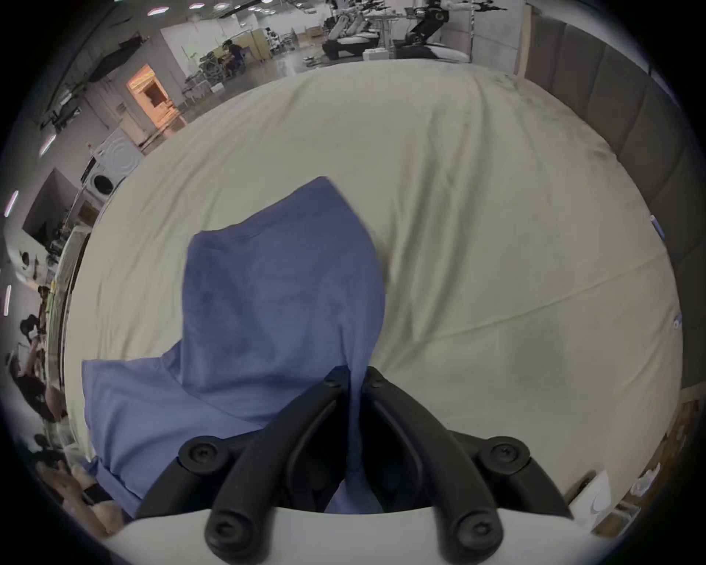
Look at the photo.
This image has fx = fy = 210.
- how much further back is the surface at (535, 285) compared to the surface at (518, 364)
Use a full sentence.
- The extra depth of the surface at (535, 285) over the surface at (518, 364) is 2.1 centimeters.
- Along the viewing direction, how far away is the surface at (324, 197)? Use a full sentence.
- The surface at (324, 197) has a depth from the camera of 17.4 centimeters.
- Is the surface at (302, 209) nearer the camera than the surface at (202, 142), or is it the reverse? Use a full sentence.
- Between the surface at (302, 209) and the surface at (202, 142), the one that comes first in depth is the surface at (302, 209).
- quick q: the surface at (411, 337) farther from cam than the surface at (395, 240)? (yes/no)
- No.
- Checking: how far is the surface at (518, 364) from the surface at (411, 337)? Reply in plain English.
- Straight-line distance, the surface at (518, 364) to the surface at (411, 337): 9.6 centimeters.
